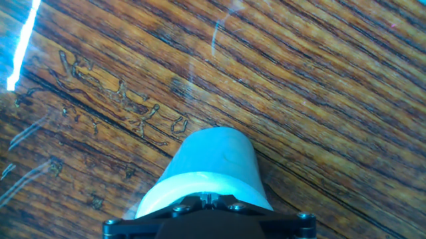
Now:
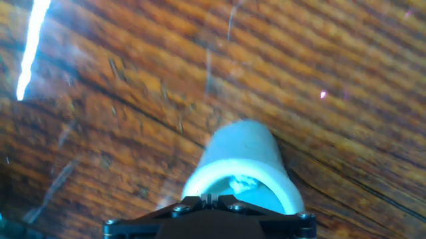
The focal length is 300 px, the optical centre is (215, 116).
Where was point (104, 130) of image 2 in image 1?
[53, 131]
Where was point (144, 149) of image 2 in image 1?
[99, 155]
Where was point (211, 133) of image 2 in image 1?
[176, 139]
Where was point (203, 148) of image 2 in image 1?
[168, 156]
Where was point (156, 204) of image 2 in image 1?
[112, 216]
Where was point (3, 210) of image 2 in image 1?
out of view
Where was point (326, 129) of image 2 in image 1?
[304, 140]
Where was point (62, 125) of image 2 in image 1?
[6, 125]
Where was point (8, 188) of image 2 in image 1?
out of view
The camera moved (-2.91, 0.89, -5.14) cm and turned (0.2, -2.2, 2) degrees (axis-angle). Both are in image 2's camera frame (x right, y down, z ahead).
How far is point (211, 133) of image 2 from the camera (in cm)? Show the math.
In image 1: (176, 139)
Lens distortion: small
Without the rotation = (176, 139) rotated by (-0.2, 2.2, -2) degrees = (188, 141)
Parallax in x = 188 - 211 = -23 px
Pixels from centre = 188 - 215 = -27 px
Depth = (focal length * move right - pixels from centre * move ahead) / parallax = (300 * (-2.91) - (-27) * (-5.14)) / (-23) = (-873 - 138.78) / (-23) = -1011.78 / (-23) = 44.0 cm
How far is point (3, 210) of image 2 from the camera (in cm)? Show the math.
In image 1: out of view, so can't triangulate
Depth by eye ~ 54.4 cm
